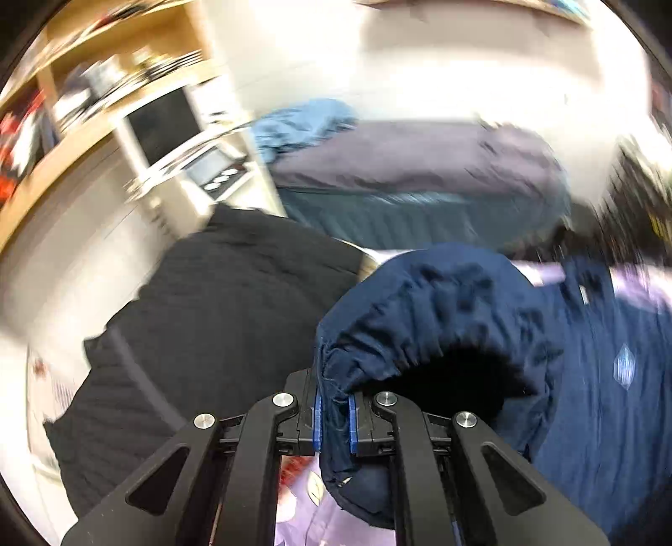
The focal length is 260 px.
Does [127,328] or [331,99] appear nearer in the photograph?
[127,328]

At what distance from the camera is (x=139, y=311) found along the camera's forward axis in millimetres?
254

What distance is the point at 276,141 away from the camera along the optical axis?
1.130 metres

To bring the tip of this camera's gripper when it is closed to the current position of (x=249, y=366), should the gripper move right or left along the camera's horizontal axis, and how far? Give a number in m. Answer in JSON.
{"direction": "left", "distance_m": 0.082}

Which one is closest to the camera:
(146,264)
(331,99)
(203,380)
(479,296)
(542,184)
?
(479,296)

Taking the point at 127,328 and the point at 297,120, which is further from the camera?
the point at 297,120

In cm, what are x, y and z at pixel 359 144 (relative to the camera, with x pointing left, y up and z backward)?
(-11.3, 64.8, -109.1)

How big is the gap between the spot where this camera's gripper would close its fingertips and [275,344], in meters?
0.122

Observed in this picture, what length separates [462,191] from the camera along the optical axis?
78.4 cm

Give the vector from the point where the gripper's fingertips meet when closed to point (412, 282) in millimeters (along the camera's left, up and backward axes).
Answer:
(-29, 34, 38)

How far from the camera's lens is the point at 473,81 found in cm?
90.1

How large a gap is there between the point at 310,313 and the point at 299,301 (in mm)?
18

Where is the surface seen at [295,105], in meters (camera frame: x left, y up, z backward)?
(0.301, 1.312, -1.574)

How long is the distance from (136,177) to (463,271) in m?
1.002

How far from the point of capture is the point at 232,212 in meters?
0.305

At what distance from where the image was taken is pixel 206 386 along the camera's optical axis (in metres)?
0.212

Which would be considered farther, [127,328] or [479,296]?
[127,328]

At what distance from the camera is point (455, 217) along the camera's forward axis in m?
0.882

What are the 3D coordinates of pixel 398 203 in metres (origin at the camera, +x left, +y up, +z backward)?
(-0.256, 0.318, -0.992)

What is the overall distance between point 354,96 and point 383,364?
178.8 centimetres

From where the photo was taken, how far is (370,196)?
104.7cm

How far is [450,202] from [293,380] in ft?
3.056

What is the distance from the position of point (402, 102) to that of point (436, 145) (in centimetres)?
65.7

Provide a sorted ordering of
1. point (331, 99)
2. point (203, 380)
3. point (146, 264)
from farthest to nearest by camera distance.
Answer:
1. point (331, 99)
2. point (146, 264)
3. point (203, 380)

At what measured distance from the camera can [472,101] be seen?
996 mm

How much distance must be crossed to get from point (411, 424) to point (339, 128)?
152.6 cm

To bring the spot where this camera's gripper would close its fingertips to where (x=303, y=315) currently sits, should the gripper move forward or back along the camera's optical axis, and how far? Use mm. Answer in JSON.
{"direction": "forward", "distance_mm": 117}
